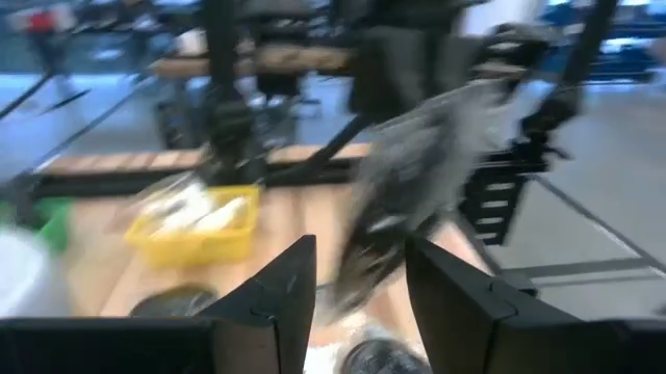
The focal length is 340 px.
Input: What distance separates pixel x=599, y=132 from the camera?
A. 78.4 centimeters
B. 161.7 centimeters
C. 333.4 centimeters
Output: C.
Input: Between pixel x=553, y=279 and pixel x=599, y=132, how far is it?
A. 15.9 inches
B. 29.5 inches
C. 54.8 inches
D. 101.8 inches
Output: D.
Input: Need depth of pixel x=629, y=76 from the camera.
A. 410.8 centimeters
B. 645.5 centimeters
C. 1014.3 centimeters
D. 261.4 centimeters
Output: A.
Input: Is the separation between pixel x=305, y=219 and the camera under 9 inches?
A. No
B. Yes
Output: A.
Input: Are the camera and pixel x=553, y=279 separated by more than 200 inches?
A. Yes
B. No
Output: B.
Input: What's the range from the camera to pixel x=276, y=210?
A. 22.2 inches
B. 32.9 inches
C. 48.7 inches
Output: A.
